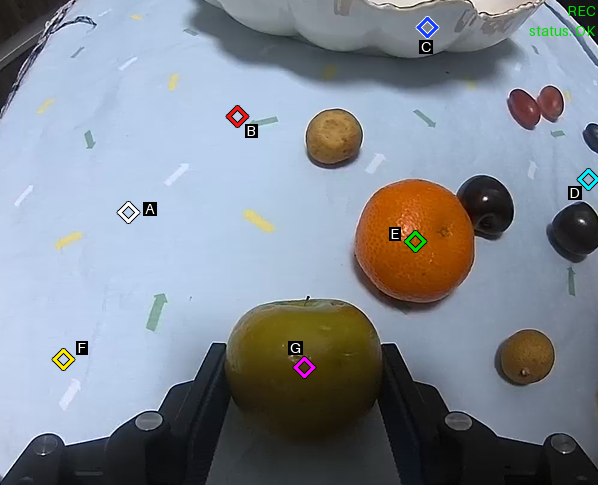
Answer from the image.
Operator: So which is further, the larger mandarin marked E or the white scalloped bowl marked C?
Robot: The more distant is the white scalloped bowl.
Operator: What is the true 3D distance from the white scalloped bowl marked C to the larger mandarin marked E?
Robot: Looks like 0.12 m.
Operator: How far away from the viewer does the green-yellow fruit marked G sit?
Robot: I'd estimate 0.09 m.
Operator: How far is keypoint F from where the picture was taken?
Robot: Approximately 0.13 m.
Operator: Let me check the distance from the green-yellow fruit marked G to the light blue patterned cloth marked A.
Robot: Straight line: 0.12 m.
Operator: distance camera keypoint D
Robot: 0.18 m or so.
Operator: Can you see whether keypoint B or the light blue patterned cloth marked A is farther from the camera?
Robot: Keypoint B sits farther back.
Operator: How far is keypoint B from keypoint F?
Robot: Best guess: 0.15 m.
